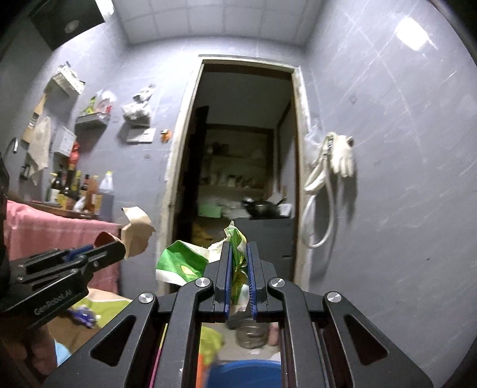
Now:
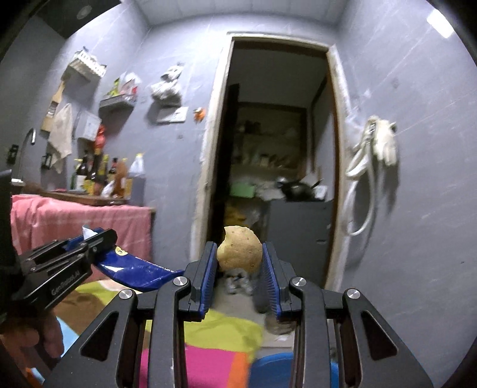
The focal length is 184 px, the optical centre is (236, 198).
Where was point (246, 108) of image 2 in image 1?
[214, 130]
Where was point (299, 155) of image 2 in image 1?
[266, 175]
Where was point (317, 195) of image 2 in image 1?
[282, 213]
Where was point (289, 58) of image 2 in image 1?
[257, 80]
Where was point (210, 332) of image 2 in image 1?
hidden
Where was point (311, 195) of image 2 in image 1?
[276, 212]
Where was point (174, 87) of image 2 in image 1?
[144, 109]
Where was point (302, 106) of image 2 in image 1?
[269, 127]
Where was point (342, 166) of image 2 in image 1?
[301, 181]
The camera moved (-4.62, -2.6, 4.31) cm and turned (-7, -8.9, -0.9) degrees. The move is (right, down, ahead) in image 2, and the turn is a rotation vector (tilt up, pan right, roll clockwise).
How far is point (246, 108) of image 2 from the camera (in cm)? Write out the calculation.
Match in image 1: (214, 130)
Lens distortion: too large to triangulate
Depth ≈ 217.4 cm
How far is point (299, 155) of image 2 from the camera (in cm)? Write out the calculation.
Match in image 1: (266, 175)
Lens distortion: small
Without the rotation = (266, 175) rotated by (7, 8.9, 0.9) degrees = (298, 151)
Shift in y = 151 - 155 = -4 px, too small to triangulate
Depth ≈ 204.2 cm
